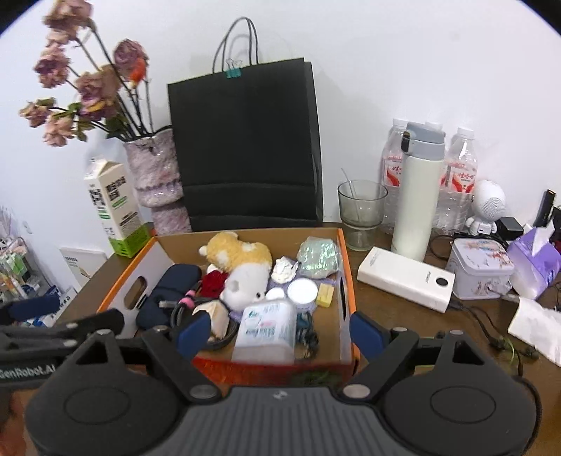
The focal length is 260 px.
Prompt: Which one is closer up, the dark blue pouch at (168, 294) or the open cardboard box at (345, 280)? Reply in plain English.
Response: Should be the open cardboard box.

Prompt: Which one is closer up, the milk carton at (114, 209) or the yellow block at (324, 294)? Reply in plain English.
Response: Should be the yellow block.

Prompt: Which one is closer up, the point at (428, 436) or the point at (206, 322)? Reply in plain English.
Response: Should be the point at (428, 436).

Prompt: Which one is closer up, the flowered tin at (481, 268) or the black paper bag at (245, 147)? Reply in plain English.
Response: Should be the flowered tin.

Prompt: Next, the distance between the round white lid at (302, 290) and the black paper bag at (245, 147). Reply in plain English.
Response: Approximately 0.237 m.

